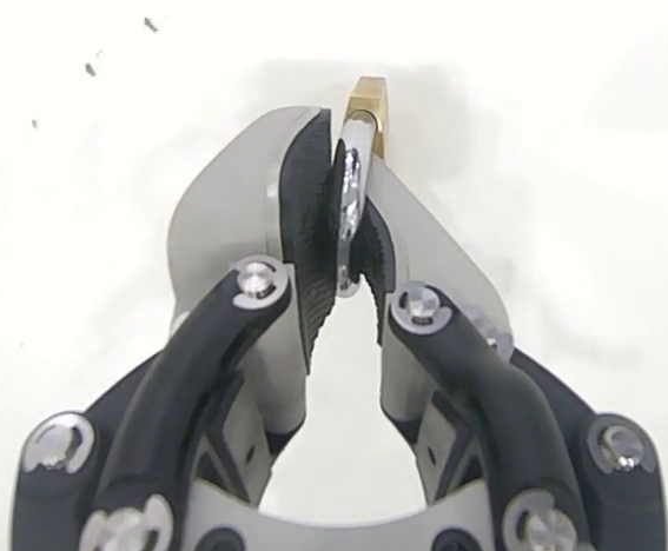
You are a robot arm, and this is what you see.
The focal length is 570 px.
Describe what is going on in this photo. A two-fingered robot gripper is holding what looks like a brass padlock by its shiny metal shackle. The lock's body sticks out past the fingertips. Behind it is a plain, pale surface with a few small marks at the upper left.
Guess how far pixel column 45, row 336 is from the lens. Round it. 20 centimeters
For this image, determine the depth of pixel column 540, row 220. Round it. 18 centimeters
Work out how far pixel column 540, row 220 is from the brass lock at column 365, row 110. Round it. 8 centimeters
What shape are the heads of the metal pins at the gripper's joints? The pin heads are round.
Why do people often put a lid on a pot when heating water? A lid keeps heat and steam in, so the water boils sooner.
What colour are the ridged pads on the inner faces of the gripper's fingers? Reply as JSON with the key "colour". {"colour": "black"}
